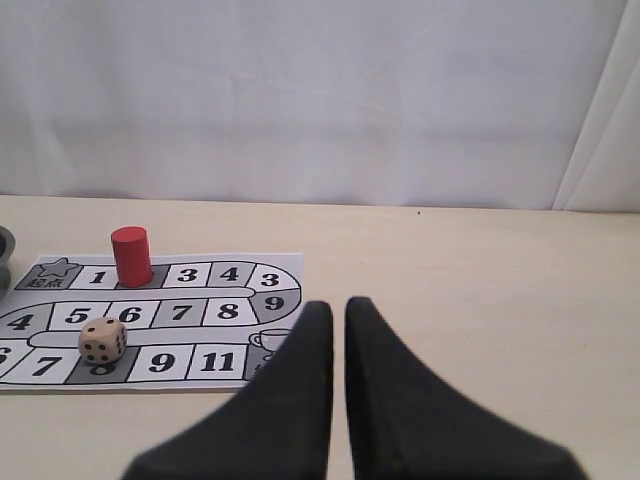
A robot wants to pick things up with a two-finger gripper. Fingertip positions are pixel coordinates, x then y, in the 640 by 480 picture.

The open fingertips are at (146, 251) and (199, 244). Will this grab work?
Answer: No

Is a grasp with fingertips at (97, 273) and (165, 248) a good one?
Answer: Yes

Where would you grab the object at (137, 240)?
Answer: [[103, 264], [160, 255]]

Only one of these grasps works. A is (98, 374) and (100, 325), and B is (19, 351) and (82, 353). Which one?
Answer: A

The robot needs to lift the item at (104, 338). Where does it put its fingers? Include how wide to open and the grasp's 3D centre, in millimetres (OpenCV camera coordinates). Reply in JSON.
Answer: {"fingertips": [[74, 345], [136, 349]], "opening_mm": 52, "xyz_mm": [-180, 107, 419]}

